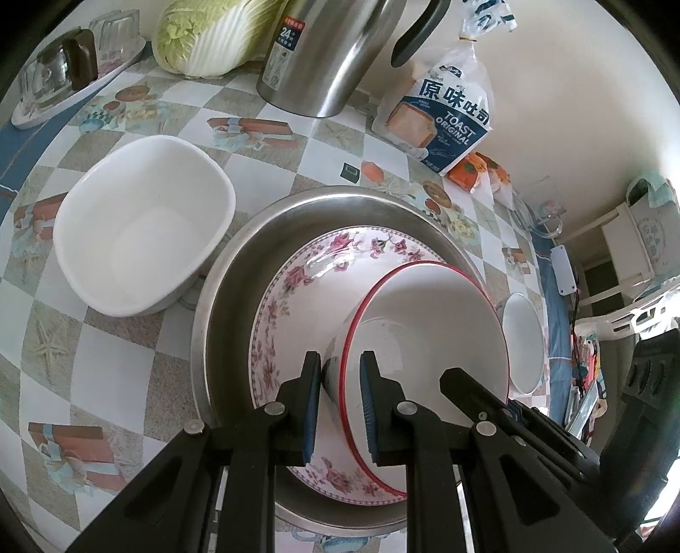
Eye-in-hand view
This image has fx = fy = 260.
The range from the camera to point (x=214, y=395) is 10.0 cm.
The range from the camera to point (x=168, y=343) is 14.7 cm.
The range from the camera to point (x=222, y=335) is 11.2 cm.
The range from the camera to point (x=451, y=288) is 14.1 cm.
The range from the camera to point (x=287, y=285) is 14.2 cm.
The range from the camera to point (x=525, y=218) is 41.7 cm.
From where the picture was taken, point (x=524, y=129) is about 33.9 cm away.
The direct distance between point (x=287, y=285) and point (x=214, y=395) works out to 7.0 cm.
